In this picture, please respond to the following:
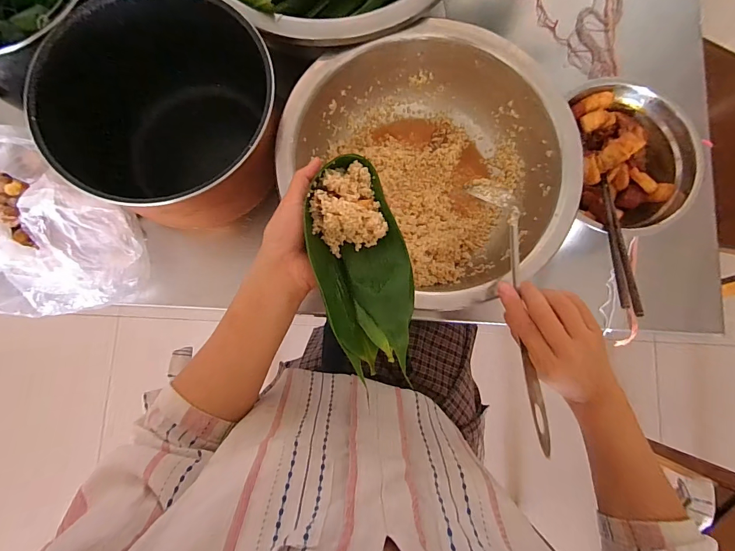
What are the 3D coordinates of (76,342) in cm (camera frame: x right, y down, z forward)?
(-140.1, 32.3, 180.5)

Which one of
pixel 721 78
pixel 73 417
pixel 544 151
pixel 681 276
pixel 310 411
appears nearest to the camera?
pixel 310 411

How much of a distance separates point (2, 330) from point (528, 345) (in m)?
2.02

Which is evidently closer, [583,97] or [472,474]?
[472,474]

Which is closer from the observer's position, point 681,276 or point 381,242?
point 381,242

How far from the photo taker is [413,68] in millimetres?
463

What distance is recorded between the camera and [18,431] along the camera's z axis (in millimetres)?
1583

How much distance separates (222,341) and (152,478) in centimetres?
10.4

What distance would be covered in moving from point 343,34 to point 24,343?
1947mm

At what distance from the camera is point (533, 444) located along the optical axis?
3.354 ft

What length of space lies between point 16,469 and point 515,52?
222.4cm

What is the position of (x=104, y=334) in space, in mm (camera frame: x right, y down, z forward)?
(-1315, 295, 1877)

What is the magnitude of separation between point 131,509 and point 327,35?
47.2cm

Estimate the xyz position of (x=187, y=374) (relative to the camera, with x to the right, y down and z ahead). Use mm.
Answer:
(-153, 84, 321)

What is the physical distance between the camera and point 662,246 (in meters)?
0.56

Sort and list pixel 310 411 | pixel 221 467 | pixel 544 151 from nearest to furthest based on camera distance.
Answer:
pixel 221 467 → pixel 310 411 → pixel 544 151

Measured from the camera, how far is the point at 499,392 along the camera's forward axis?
1.08 metres

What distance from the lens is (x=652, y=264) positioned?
22.59 inches

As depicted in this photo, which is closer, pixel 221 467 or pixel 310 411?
pixel 221 467

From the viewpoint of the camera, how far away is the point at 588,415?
0.35 m

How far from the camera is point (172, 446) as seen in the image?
0.971ft

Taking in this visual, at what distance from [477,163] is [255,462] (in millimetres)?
433

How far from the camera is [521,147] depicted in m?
0.47
